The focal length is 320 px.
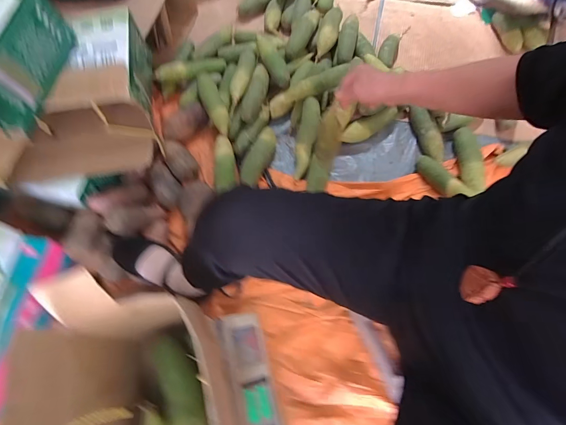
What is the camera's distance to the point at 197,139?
0.931 meters

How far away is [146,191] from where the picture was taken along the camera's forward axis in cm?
84.5

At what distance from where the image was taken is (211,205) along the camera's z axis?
386mm

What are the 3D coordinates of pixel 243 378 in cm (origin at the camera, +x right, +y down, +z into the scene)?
(-8.1, 33.7, 64.4)

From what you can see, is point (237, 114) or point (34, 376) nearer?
point (34, 376)

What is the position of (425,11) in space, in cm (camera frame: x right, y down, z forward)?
(52.5, -74.5, 117.0)

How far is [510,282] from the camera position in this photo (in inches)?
10.29

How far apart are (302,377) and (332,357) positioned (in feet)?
0.262

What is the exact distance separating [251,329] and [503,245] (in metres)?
0.534

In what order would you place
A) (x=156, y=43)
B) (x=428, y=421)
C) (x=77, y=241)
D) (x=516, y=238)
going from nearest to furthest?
1. (x=516, y=238)
2. (x=428, y=421)
3. (x=77, y=241)
4. (x=156, y=43)

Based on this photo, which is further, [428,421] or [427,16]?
[427,16]

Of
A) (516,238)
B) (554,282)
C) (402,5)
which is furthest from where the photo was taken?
(402,5)

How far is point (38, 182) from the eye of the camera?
0.748 metres

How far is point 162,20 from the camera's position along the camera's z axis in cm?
103.2

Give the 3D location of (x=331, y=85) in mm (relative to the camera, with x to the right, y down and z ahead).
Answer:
(133, -348, 865)

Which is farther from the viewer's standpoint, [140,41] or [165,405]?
[140,41]

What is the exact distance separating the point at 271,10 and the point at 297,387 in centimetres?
115.5

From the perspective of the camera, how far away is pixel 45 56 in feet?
2.123

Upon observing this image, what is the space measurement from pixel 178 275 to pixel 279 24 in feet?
3.020

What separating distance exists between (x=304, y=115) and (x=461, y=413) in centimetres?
75.6

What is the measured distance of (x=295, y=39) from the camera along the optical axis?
1.018 m

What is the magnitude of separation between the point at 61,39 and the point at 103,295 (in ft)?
1.992

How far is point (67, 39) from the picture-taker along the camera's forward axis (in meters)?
0.690
